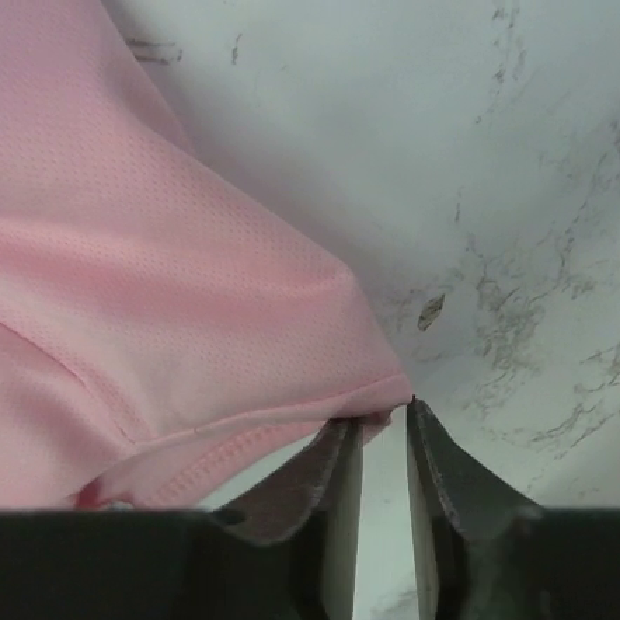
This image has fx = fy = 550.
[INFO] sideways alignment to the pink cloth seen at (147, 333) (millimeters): left 59
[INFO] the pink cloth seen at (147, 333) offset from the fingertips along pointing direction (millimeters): 10
